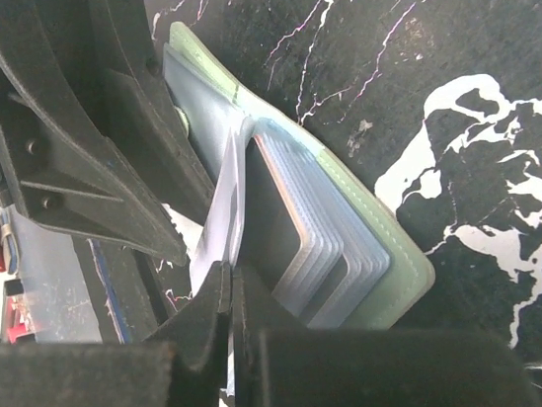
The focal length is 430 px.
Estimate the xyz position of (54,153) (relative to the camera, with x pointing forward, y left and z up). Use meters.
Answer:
(0.182, 0.095, 0.022)

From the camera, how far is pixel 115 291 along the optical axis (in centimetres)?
35.0

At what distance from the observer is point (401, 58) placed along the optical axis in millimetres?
129

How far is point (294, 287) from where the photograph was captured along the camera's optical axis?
0.432 ft

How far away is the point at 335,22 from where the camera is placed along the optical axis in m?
0.146

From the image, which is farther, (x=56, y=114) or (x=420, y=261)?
(x=56, y=114)

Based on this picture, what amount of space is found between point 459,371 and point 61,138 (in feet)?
0.533

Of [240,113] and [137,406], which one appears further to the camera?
[240,113]

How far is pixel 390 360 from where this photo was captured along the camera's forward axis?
0.117 ft

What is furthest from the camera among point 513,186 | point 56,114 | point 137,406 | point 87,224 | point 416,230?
point 87,224

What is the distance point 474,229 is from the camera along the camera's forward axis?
11.7 cm

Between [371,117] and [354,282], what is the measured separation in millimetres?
52

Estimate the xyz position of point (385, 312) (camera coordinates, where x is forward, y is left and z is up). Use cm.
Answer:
(13.3, -3.5, -3.3)

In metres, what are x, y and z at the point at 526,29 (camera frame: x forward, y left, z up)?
(0.104, -0.059, 0.040)

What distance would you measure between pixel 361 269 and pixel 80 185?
0.125 metres

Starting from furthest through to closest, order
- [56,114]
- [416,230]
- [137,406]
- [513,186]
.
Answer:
[56,114] > [416,230] > [513,186] > [137,406]

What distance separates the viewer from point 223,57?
0.195 metres

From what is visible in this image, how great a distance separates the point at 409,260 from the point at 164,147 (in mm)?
117

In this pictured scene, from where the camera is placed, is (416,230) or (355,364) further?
(416,230)

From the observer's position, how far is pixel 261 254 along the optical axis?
0.466ft

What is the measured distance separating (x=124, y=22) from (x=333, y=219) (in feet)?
0.422

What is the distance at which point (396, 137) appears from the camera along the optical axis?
0.133 metres

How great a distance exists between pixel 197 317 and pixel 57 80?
117mm
